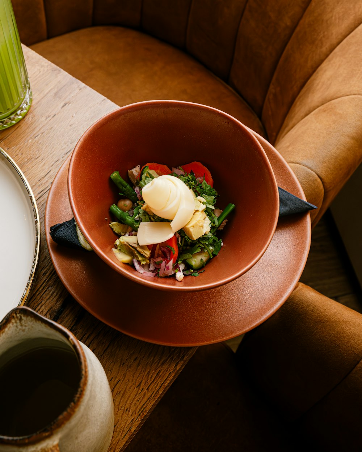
Could you estimate how far the sofa seat cushion at pixel x=140, y=69 is from the camera?
A. 59 in
B. 38 in

B. 38 in

the depth at the black cloth napkin?
A. 22 in
B. 39 in

A. 22 in

How far apart, point to point, are the black cloth napkin at pixel x=72, y=235 and the brown ceramic saucer at pixel x=180, y=305?
A. 9 in
B. 3 in
C. 5 in

C. 5 in

